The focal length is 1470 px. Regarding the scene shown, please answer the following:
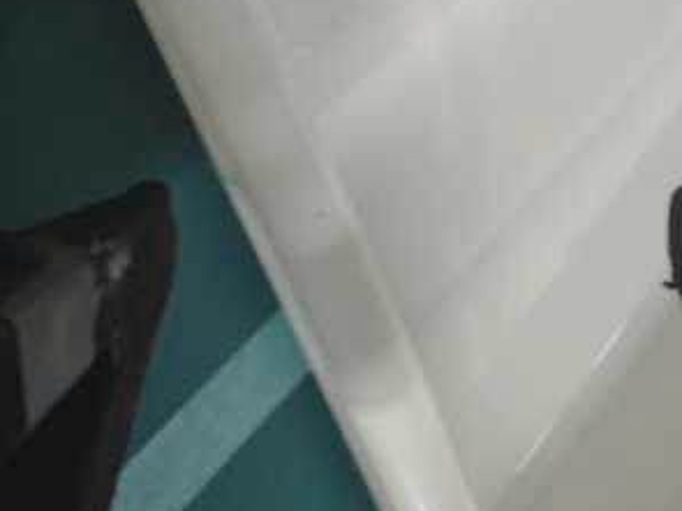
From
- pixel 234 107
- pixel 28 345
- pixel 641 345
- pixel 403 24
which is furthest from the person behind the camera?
pixel 641 345

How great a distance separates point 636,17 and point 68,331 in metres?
0.160

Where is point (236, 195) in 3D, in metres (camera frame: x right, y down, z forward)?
(-0.011, -0.006, 0.155)

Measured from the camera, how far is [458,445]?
237 millimetres

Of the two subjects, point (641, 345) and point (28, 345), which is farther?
point (641, 345)

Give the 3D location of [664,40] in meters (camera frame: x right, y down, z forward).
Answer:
(0.060, -0.040, 0.267)

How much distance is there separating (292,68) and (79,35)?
0.109 feet

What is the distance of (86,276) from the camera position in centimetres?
13.2

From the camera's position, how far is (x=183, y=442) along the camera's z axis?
0.197 metres

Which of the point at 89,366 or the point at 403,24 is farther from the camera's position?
the point at 403,24

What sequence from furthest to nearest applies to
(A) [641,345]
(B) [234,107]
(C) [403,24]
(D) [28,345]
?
(A) [641,345] > (C) [403,24] > (B) [234,107] > (D) [28,345]

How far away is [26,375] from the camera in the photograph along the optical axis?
4.57 inches

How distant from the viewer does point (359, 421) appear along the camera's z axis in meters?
0.166

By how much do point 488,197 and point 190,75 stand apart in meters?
0.094

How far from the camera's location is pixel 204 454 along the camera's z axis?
7.88 inches

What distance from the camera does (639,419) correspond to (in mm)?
258

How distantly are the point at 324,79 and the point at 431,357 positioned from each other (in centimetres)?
5.0

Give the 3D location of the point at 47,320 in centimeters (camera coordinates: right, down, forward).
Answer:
(-2.3, 0.5, 12.0)

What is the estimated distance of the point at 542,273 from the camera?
247 millimetres

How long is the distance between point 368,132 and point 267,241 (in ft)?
0.191

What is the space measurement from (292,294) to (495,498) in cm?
9.7

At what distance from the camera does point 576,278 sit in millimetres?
255
